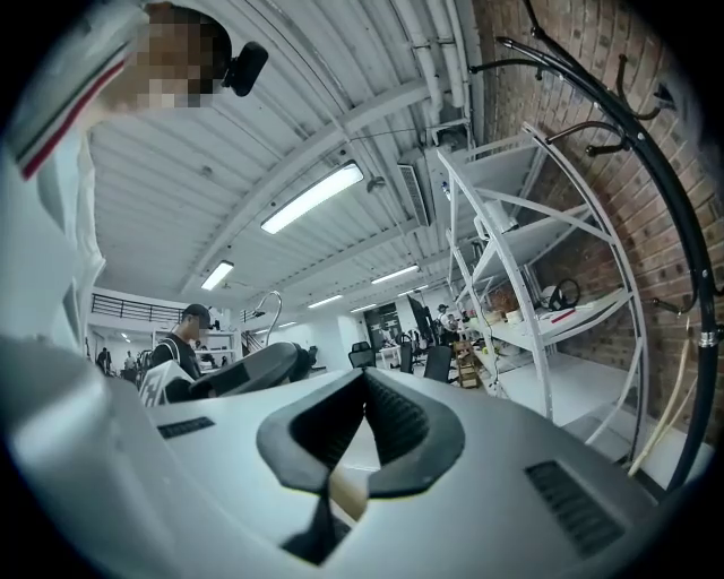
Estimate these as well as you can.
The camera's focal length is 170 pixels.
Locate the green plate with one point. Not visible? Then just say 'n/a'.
n/a
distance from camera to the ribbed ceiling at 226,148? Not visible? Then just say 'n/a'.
3.5 feet, roughly.
